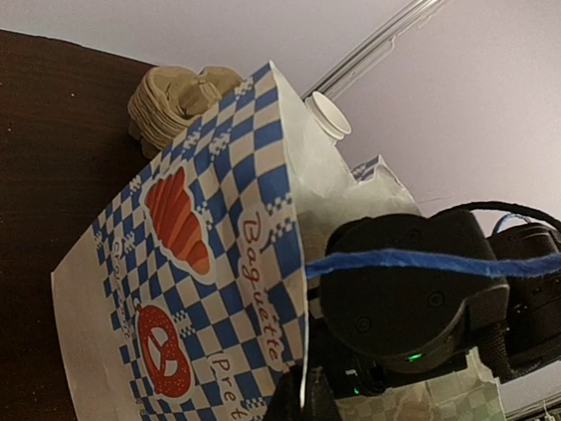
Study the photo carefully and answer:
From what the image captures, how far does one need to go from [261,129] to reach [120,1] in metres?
0.520

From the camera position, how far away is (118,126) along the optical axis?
1.446ft

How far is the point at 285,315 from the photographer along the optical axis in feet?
0.321

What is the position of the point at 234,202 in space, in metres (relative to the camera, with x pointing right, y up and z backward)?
(-0.016, 0.003, -0.117)

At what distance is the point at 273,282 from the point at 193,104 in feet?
1.344

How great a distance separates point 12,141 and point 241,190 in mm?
361

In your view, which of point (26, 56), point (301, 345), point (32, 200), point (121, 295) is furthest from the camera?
point (26, 56)

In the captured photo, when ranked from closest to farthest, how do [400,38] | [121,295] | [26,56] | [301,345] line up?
[301,345] → [121,295] → [26,56] → [400,38]

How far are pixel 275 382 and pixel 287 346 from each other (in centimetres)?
1.8

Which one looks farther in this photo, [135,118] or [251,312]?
[135,118]

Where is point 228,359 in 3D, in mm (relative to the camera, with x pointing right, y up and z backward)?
(-20, -56, -116)

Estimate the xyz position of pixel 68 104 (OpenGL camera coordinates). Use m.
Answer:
(-0.297, 0.148, -0.388)

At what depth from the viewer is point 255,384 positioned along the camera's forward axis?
10.8 cm

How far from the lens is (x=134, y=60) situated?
1.800 feet

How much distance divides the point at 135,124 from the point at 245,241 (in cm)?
37.8

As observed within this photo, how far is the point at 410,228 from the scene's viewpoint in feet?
0.398

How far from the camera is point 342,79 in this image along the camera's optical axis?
2.862 ft

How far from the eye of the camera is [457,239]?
11.0cm

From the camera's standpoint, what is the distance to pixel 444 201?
724 millimetres

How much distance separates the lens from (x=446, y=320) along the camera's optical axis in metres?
0.097

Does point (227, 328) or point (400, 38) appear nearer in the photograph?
point (227, 328)

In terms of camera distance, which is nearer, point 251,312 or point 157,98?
point 251,312

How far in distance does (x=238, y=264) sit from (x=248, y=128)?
4.9 centimetres
